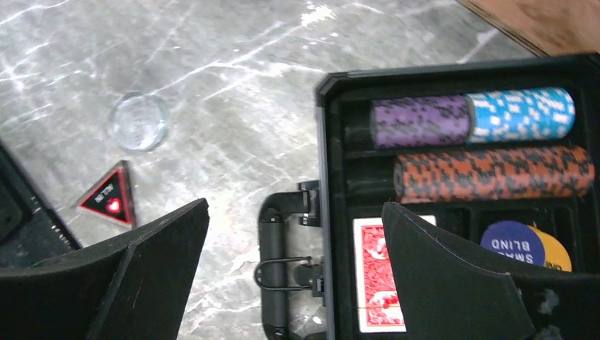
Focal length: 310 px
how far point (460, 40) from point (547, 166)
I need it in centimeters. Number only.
13.2
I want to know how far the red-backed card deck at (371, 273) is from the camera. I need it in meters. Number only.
0.245
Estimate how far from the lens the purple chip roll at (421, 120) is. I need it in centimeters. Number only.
23.0
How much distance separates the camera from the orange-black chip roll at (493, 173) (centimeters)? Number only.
22.4
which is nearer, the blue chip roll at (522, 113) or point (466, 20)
blue chip roll at (522, 113)
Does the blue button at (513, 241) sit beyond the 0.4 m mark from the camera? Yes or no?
no
